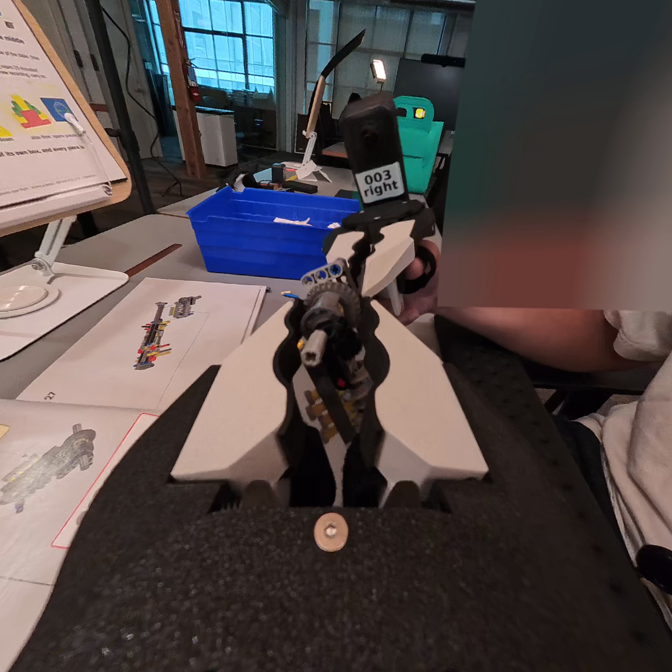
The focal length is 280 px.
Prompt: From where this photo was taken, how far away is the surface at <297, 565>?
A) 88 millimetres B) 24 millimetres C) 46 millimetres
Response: C)

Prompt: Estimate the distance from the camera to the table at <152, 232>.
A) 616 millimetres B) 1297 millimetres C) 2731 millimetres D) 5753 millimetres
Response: A)

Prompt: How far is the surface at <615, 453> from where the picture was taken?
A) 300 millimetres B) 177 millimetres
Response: A)

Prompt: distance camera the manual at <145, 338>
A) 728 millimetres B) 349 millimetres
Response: B)

